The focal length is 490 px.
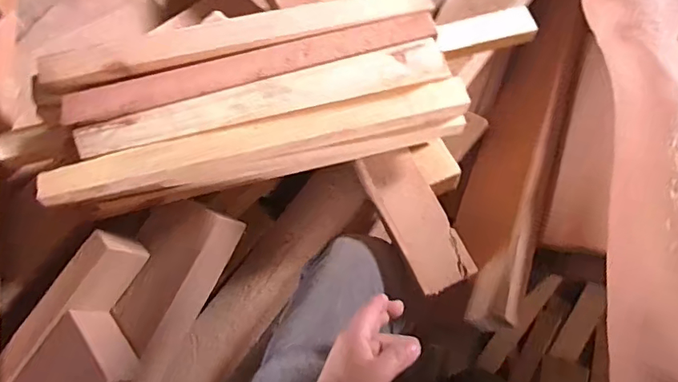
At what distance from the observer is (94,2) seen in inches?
40.00

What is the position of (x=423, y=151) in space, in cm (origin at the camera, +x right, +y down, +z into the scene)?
(12.1, -5.7, 70.5)

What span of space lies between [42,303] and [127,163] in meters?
0.226

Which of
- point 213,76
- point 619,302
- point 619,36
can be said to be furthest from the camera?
point 213,76

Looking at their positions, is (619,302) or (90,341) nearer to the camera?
(619,302)

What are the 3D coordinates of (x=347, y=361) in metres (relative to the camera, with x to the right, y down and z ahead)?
(0.008, 0.161, 0.466)

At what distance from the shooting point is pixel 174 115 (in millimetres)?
579

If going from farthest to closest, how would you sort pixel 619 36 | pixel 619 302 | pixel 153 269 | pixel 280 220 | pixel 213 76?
pixel 280 220
pixel 153 269
pixel 213 76
pixel 619 36
pixel 619 302

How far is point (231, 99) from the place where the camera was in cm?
58.7

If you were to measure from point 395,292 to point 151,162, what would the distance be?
0.410 meters

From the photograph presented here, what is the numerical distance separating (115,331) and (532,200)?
588 mm

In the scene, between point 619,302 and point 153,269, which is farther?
point 153,269

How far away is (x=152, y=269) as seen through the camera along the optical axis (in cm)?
64.9

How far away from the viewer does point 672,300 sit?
0.934ft

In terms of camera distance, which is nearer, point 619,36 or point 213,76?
point 619,36

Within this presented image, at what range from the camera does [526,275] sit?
2.096ft

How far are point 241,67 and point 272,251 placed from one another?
11.57 inches

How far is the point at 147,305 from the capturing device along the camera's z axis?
2.069 feet

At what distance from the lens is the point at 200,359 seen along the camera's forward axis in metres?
0.682

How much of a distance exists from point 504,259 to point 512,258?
0.034 ft

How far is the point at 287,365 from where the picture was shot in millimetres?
574

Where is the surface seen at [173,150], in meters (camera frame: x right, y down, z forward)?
(-0.195, -0.048, 0.580)

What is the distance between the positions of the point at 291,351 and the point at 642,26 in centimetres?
47.1
